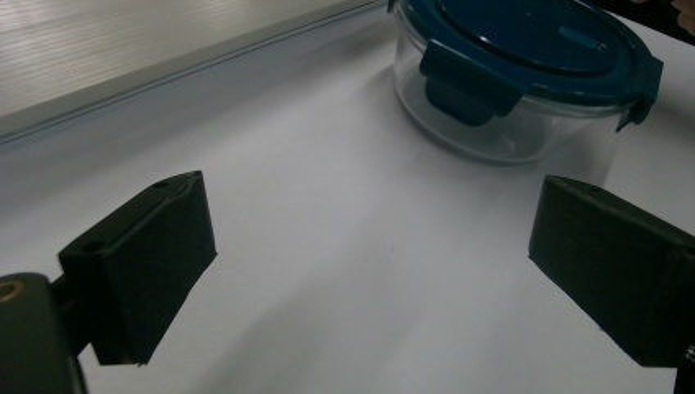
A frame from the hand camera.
### i need the depth for pixel (20, 133)
Report lengths in cm.
16.9 centimeters.

### camera to the container seen at (525, 50) distance pls
Report lengths in cm. Write none for anything that's not in the picture.
18.0 centimeters.

